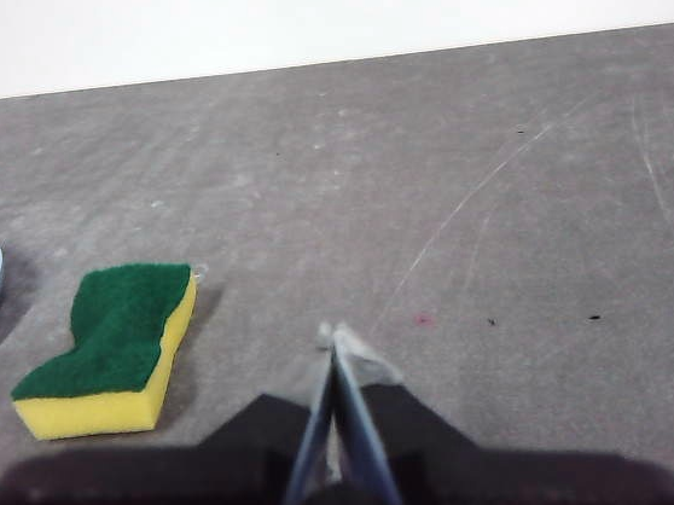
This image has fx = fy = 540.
For pixel (x=230, y=317) and the sponge seen at (x=114, y=348), whose distance to the camera is larger? Tell me briefly. Answer: Probably pixel (x=230, y=317).
Which is further into the scene, pixel (x=50, y=273) or pixel (x=557, y=413)? Answer in a sentence. Answer: Pixel (x=50, y=273) is further.
I need to know if pixel (x=391, y=341) is closer than 8 inches to the camera. (Y/N) Answer: N
camera distance: pixel (x=187, y=202) less than pixel (x=236, y=62)? (Y/N) Answer: Y
More than 20 inches between the camera and pixel (x=587, y=32)? (Y/N) Answer: Y
Not the pixel distance, the real one: how far is pixel (x=557, y=413) from the sponge seen at (x=114, y=348)? No need to be exact. Tell me briefly. Answer: Approximately 8 inches.
